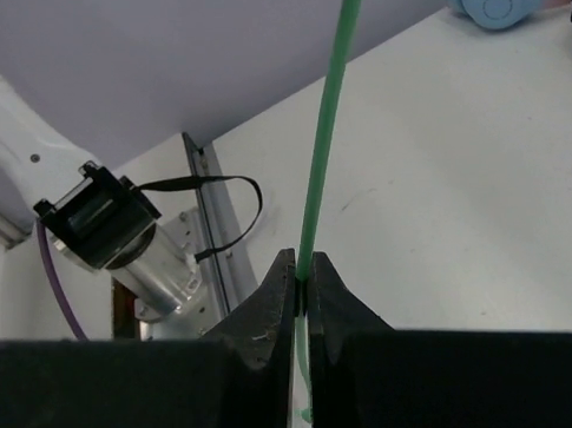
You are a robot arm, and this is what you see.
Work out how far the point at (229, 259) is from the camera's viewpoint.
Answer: approximately 50.8cm
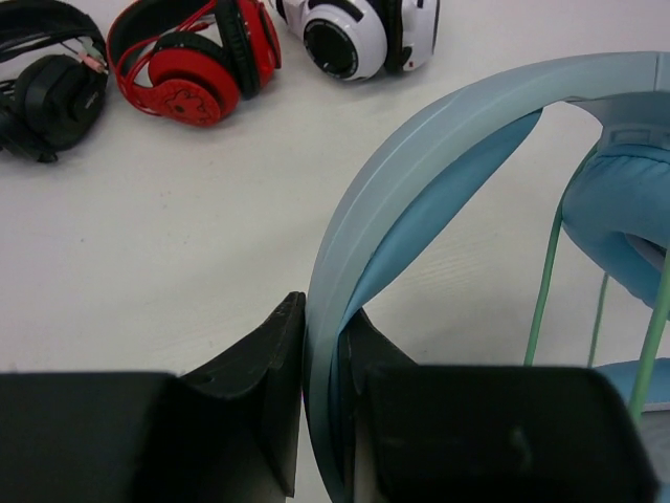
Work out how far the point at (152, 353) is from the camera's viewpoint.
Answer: approximately 36.4cm
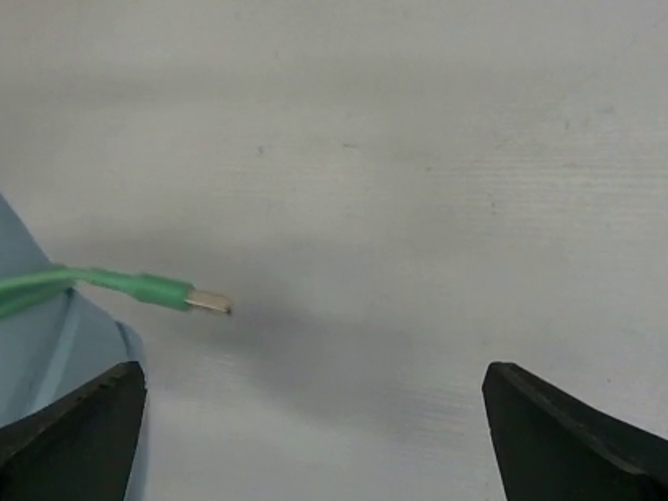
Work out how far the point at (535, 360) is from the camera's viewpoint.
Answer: approximately 36.5cm
